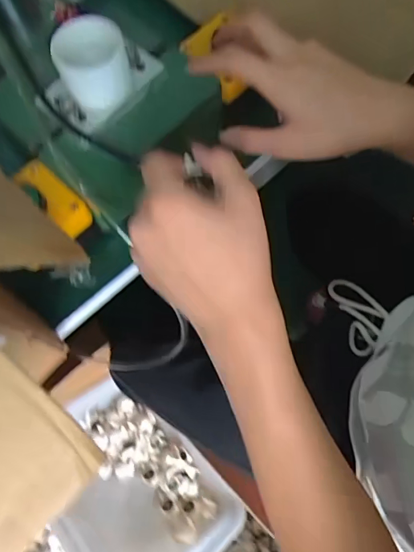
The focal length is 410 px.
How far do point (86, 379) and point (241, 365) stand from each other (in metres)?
0.600

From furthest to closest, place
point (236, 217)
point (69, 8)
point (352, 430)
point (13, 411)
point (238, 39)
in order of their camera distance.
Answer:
1. point (352, 430)
2. point (69, 8)
3. point (238, 39)
4. point (236, 217)
5. point (13, 411)

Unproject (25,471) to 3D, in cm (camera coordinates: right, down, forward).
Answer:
(-7.7, 8.3, 17.6)

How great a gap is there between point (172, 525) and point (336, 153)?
709 millimetres

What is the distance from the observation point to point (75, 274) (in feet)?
0.911

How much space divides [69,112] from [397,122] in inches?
10.01

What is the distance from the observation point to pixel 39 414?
181 millimetres

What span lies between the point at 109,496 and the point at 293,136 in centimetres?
70.1

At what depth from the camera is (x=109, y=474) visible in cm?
74.9

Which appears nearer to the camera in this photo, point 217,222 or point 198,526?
point 217,222

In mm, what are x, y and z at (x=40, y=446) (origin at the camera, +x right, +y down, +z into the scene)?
(-72, 74, 179)

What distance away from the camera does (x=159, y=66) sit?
354mm

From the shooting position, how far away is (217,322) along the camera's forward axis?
0.824ft

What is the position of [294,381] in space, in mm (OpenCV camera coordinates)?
(53, 64, 252)

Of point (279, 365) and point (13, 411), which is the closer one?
point (13, 411)

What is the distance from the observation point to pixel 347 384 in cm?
54.6

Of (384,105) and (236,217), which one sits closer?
(236,217)

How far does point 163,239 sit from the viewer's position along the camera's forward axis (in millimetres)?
241

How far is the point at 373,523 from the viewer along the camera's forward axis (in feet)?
0.861

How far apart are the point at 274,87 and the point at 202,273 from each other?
15.8 cm

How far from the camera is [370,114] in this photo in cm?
29.5

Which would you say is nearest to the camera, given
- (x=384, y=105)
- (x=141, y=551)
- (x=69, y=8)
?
(x=384, y=105)

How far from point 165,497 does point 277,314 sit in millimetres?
626
